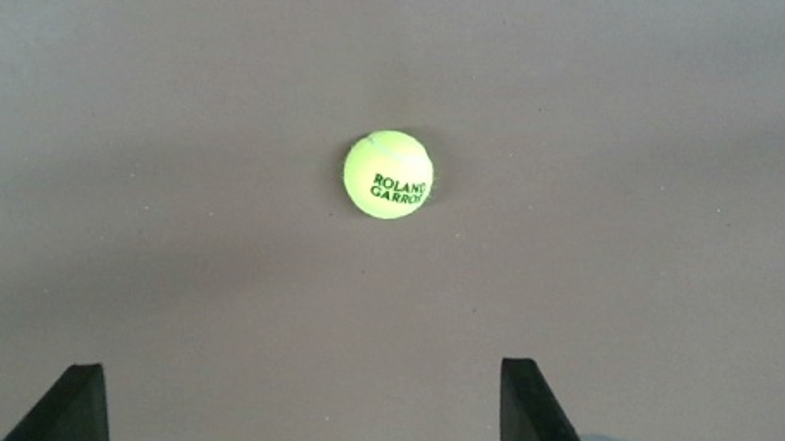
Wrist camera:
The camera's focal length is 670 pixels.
In the left-right direction, the ball is displaced from the claw by 0.038 meters to the right.
The forward offset of the ball from the gripper's fingertips along the approach axis is 0.326 meters.
